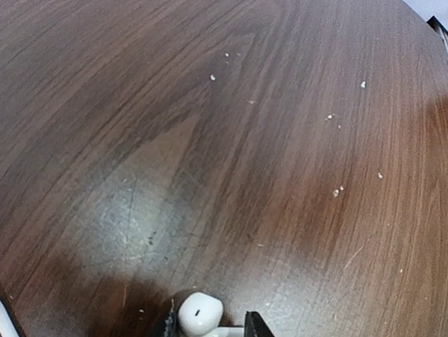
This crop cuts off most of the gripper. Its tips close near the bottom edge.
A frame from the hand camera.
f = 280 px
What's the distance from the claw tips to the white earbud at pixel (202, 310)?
6 mm.

